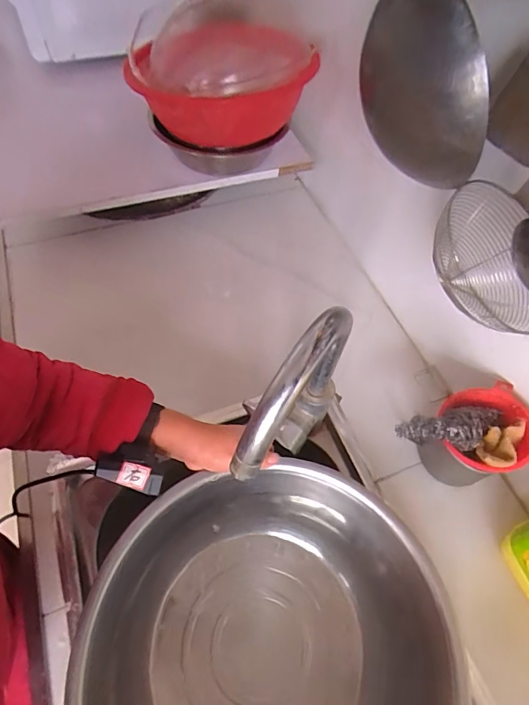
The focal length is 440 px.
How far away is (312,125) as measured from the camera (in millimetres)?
710

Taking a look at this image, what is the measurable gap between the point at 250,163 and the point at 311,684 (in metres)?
0.717

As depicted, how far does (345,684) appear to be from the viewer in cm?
49.3

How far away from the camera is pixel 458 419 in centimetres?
49.0

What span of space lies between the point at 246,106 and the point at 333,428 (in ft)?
1.485

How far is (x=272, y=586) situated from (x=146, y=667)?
0.162 metres

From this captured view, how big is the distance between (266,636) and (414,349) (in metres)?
0.449

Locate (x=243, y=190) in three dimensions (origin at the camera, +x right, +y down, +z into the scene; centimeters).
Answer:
(-4.1, -31.0, 83.4)

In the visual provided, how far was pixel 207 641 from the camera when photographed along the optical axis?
19.64 inches

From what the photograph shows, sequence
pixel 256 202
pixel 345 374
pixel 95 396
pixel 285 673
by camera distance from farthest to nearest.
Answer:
pixel 256 202
pixel 345 374
pixel 285 673
pixel 95 396

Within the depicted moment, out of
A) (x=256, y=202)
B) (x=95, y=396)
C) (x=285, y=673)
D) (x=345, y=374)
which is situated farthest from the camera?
(x=256, y=202)

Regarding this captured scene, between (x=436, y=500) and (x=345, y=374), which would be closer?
(x=436, y=500)

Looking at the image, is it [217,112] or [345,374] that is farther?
[345,374]

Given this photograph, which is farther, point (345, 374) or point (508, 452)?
point (345, 374)

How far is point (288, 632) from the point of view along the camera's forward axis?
0.517 meters

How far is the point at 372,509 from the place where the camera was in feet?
1.619

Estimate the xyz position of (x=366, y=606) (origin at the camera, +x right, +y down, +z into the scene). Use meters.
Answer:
(0.120, 0.300, 0.514)

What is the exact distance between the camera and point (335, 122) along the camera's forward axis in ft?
2.145

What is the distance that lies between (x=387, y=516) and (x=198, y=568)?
235mm

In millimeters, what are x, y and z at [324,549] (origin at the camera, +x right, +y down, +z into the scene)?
(75, 246, 545)

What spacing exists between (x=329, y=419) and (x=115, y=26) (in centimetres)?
73.0

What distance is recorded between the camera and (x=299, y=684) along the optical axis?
0.494 metres

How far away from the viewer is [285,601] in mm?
532
